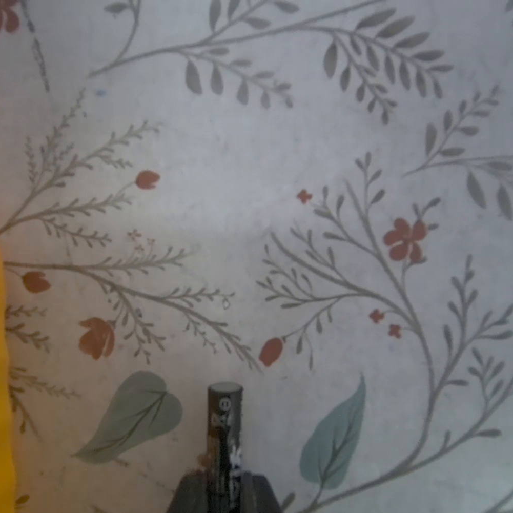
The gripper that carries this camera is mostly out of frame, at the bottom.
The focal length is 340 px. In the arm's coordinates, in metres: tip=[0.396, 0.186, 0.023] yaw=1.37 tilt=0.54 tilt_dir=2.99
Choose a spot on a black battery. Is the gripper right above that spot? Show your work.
Black battery: pixel (225, 436)
Where the gripper would land: (225, 497)
Gap right in the image ~ 0.001 m
Gap up in the image ~ 0.017 m
Image right, in the arm's axes = (cos(yaw), sin(yaw)) = (cos(1.37), sin(1.37)) = (0.199, 0.980)
Image up, in the arm's axes = (-sin(yaw), cos(yaw)) = (-0.980, 0.199)
Move = gap right * image right + gap up * image up = 0.001 * (0.199, 0.980) + 0.017 * (-0.980, 0.199) = (-0.016, 0.004) m
Target = tip + move = (0.396, 0.186) + (-0.016, 0.004) = (0.380, 0.190) m
Length of the move = sqrt((-0.016)**2 + 0.004**2) = 0.016 m
Lined up (within 0.02 m)? 0.016 < 0.02, so yes
